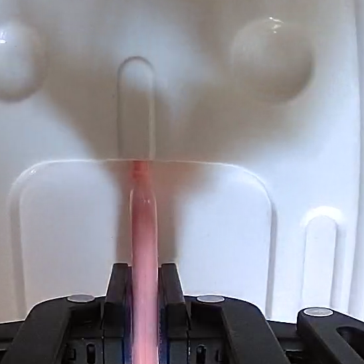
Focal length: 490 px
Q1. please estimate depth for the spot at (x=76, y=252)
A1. The depth is 0.149 metres.

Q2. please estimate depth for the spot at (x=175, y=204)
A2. The depth is 0.147 metres.

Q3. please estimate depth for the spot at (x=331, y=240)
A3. The depth is 0.160 metres.

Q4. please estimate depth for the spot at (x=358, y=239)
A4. The depth is 0.164 metres.

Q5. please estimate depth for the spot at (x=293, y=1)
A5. The depth is 0.137 metres.

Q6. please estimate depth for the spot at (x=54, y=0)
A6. The depth is 0.137 metres.

